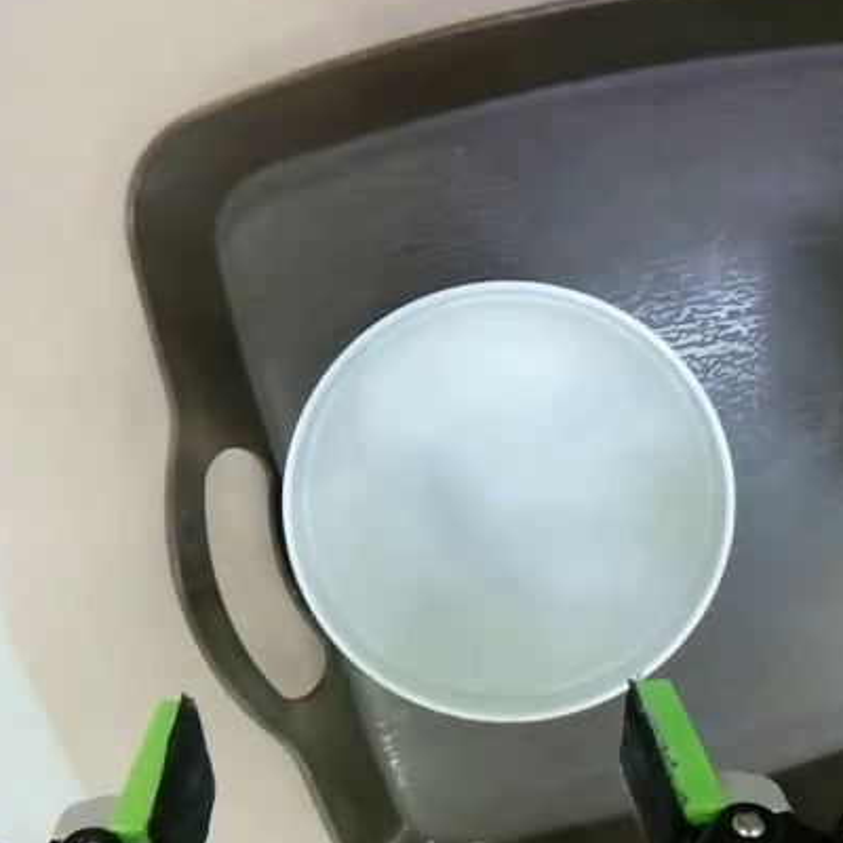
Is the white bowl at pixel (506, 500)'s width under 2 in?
No
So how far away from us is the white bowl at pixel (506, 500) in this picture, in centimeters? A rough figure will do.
22
